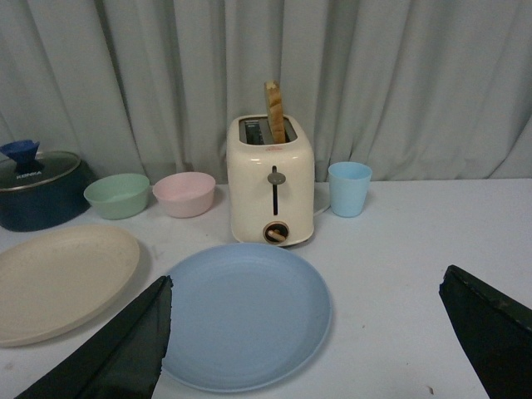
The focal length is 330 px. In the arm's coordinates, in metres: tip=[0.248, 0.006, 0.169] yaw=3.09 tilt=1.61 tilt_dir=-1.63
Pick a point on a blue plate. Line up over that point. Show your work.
Blue plate: pixel (242, 320)
Where the gripper would land: below the picture
Error right in the picture ≈ -0.045 m
Error up in the picture ≈ 0.212 m
Picture right, in the arm's axes = (cos(yaw), sin(yaw)) = (cos(3.09), sin(3.09)) = (-0.999, 0.052)
Picture up, in the arm's axes = (-sin(yaw), cos(yaw)) = (-0.052, -0.999)
Move = error right × picture right + error up × picture up = -0.045 × (-0.999, 0.052) + 0.212 × (-0.052, -0.999) = (0.034, -0.214) m
New position = tip + move = (0.248, 0.006) + (0.034, -0.214) = (0.282, -0.208) m
Length of the move = √(0.034² + (-0.214)²) = 0.217 m
Lined up to begin with (within 0.02 m)? 0.217 ≥ 0.02, so no
